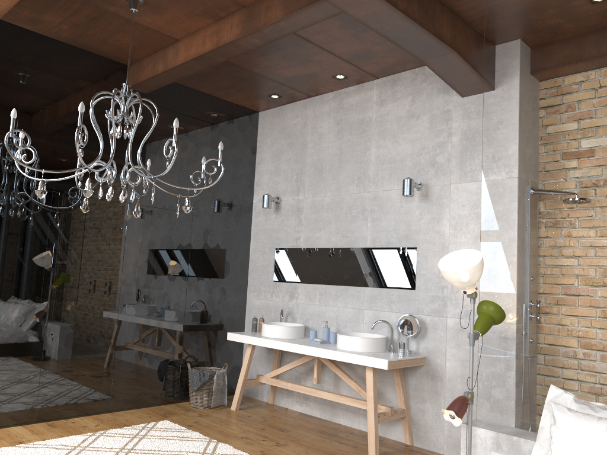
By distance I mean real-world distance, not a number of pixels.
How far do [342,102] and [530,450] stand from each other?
368 centimetres

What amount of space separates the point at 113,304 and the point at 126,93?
2.13 m

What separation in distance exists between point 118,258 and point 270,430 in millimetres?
2156

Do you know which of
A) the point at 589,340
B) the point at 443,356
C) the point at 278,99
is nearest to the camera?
the point at 589,340

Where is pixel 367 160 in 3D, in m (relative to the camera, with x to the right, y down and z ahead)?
(0.63, -0.66, 5.16)

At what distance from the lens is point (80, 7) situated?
411 cm

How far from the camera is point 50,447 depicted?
12.7ft

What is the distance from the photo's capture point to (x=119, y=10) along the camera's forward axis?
13.5ft

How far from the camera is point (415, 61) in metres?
4.73

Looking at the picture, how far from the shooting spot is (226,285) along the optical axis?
5986 mm

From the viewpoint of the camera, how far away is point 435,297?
4.48m

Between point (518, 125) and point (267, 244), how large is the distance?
326cm

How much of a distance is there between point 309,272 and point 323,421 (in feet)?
4.83

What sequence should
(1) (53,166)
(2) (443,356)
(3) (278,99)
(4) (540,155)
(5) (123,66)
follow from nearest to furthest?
(4) (540,155), (2) (443,356), (1) (53,166), (5) (123,66), (3) (278,99)

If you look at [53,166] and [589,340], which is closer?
[589,340]

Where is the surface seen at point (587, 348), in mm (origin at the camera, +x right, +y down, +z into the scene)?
(1653, 705, 3058)

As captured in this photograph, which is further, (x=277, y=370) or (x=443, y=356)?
(x=277, y=370)

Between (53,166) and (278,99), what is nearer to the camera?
(53,166)

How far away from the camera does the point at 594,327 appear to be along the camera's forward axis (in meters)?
3.04

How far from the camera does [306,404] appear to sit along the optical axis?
5355 mm

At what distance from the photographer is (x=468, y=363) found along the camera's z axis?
4.21 m

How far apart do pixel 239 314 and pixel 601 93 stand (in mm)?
4286

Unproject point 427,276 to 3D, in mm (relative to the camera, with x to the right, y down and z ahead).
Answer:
(1076, 429, 4554)
